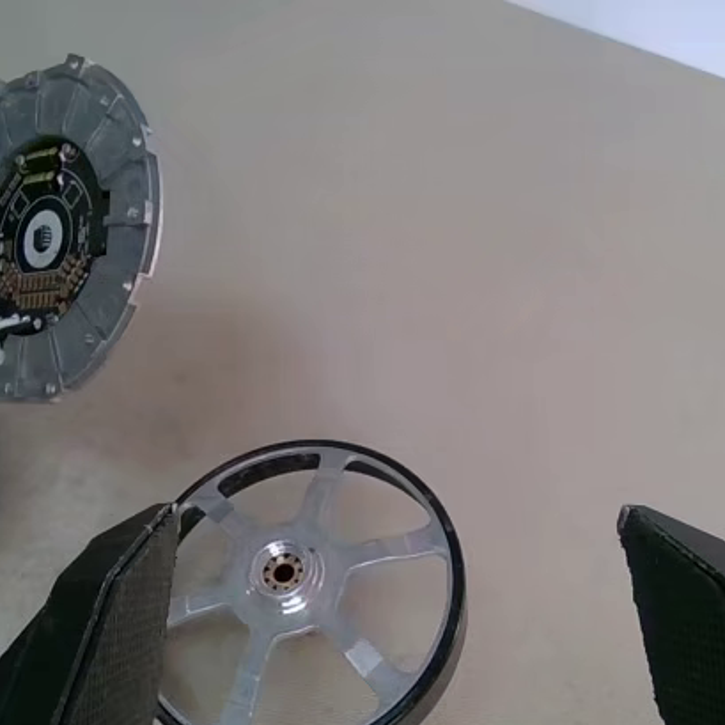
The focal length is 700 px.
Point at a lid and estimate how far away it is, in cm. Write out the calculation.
Position in the image: (39, 252)
Endpoints: (32, 397), (53, 68)
Apparent size = sqrt((53 - 32)^2 + (397 - 68)^2) = 330 px
Physical size ≈ 8.8 cm
Depth = focal length * physical size / apparent size = 700 * 8.8 / 330 = 18.7 cm
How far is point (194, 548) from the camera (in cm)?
18.4
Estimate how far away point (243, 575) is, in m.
0.164
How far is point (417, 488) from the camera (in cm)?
17.2
